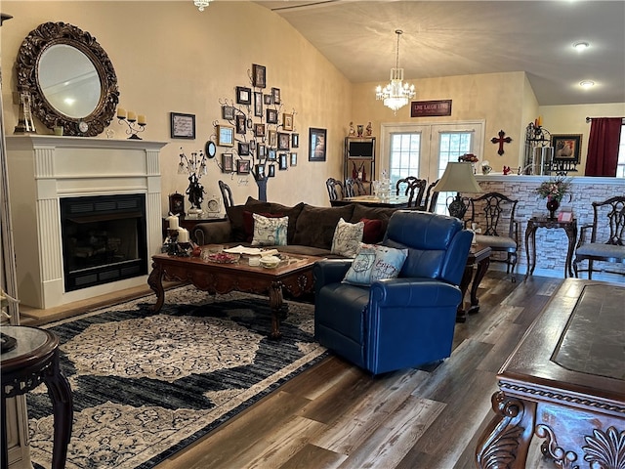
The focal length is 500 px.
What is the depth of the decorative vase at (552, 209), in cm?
607.0
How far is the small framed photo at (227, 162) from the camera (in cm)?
727.3
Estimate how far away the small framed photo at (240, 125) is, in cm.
745.3
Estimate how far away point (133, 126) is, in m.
5.828
